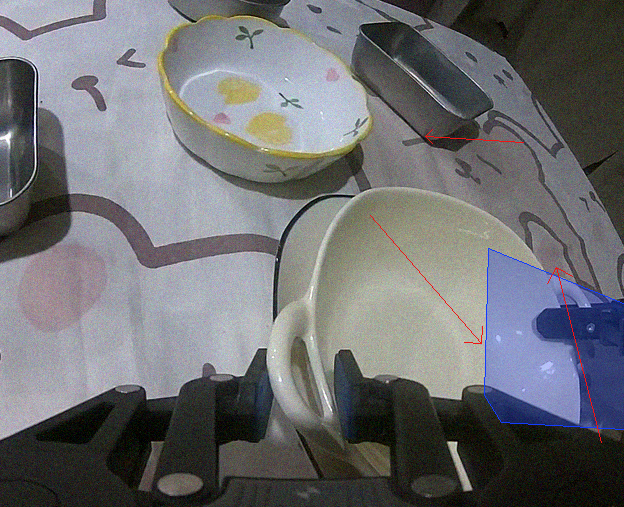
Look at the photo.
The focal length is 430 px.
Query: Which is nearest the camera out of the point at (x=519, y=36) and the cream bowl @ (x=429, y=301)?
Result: the cream bowl @ (x=429, y=301)
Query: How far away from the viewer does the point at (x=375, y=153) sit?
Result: 340 millimetres
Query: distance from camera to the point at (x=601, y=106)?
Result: 2061 millimetres
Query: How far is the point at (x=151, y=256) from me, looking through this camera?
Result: 215 millimetres
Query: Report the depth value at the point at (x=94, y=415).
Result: 80 millimetres
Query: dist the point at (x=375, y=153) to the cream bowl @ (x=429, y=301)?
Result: 146 millimetres
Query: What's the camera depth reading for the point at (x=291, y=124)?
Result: 303 millimetres
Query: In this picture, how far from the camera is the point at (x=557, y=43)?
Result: 2292 millimetres
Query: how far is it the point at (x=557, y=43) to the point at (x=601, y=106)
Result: 575 millimetres
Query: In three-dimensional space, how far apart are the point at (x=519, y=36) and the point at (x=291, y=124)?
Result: 3117 millimetres
